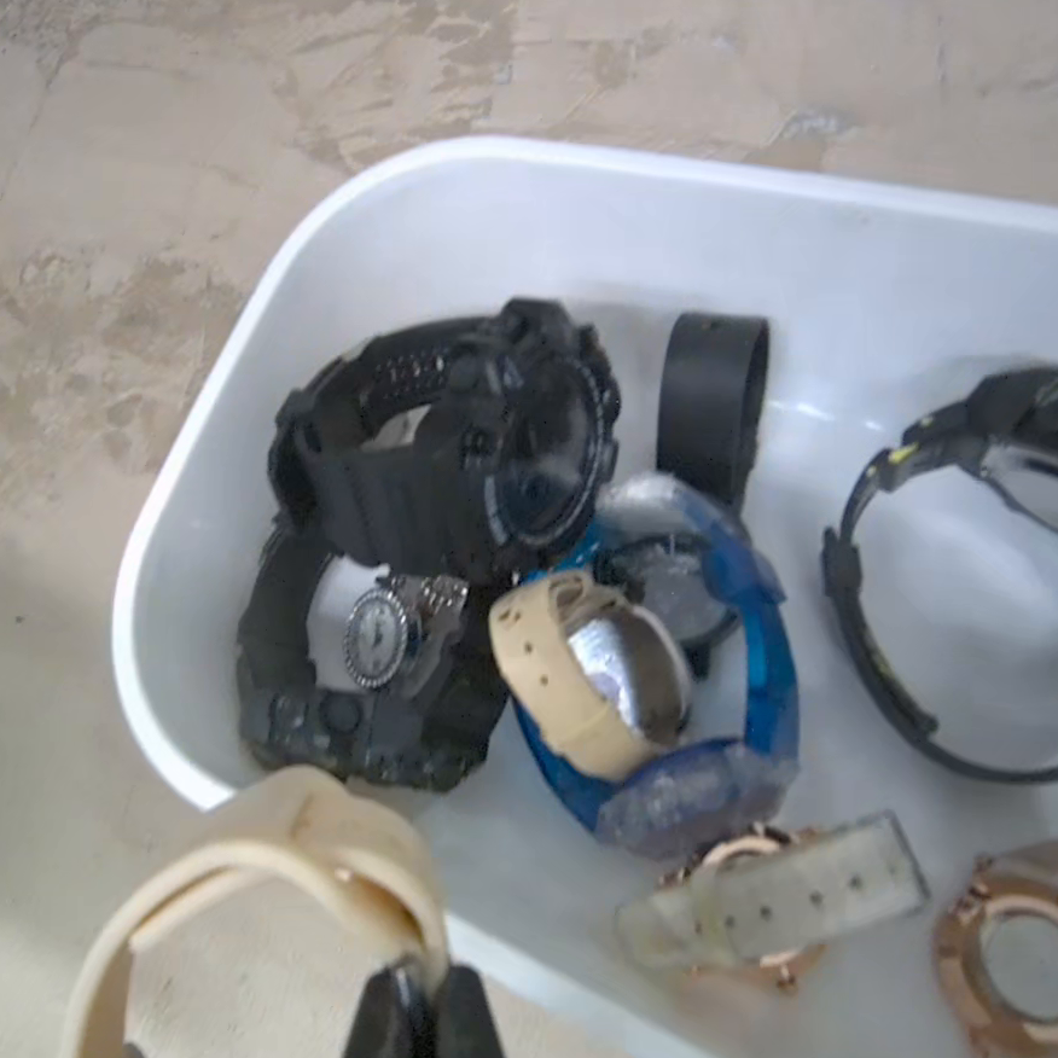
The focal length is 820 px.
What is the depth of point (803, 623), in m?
0.209
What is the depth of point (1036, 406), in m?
0.166
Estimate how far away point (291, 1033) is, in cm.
21.3
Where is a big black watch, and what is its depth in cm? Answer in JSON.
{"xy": [443, 453], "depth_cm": 16.1}
